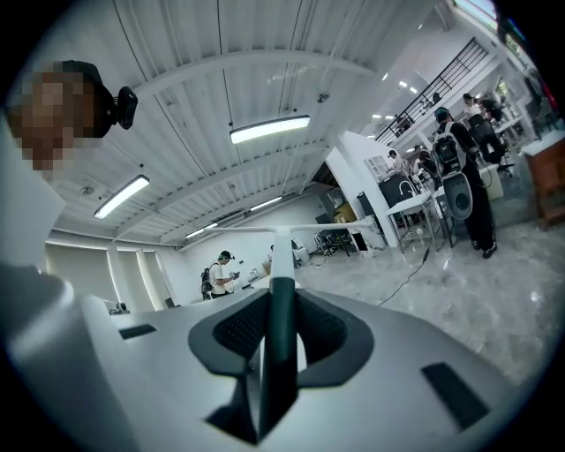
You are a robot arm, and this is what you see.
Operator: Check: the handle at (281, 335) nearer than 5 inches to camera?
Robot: yes
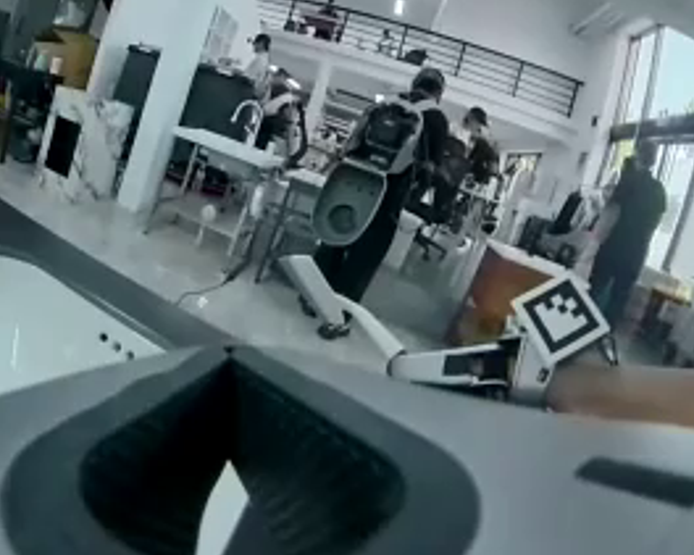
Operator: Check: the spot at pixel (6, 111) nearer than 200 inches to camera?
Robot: yes
